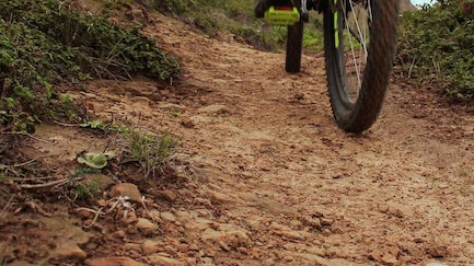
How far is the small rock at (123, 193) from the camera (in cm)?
202.0
